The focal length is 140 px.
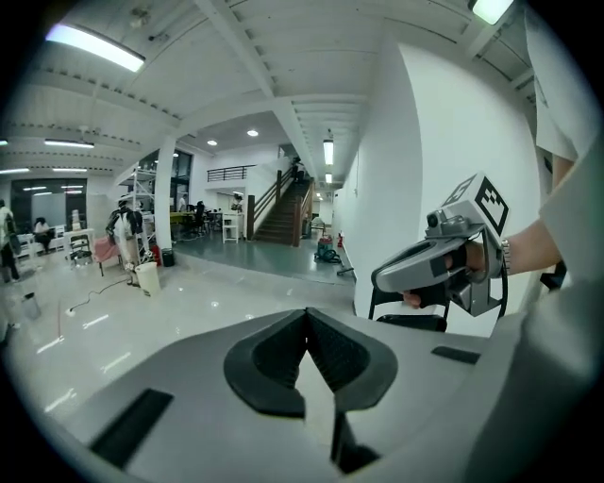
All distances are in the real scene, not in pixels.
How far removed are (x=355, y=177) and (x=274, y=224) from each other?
284.1cm

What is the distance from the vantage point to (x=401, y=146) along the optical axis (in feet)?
2.373

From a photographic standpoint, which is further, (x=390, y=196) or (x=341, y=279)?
(x=341, y=279)

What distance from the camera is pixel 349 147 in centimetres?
303.2

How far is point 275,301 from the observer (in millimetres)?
1750

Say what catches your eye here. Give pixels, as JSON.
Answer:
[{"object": "staircase", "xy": [282, 204]}]

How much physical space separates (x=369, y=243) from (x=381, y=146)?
97.7cm

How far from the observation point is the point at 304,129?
2.526 meters

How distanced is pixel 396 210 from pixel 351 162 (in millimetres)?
2982

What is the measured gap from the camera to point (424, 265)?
0.363 feet

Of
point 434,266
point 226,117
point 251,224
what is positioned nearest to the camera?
point 434,266

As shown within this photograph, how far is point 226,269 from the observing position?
2.074 m

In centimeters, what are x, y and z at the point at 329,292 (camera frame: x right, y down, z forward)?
(33.2, 70.7, 180.1)

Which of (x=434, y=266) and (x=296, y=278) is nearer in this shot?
(x=434, y=266)

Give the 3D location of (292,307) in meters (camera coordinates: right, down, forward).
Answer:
(-0.156, 0.842, 1.670)

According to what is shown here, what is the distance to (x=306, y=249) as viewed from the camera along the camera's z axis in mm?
3495

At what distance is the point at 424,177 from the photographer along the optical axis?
1.755ft

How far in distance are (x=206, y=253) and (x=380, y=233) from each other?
2.948 m
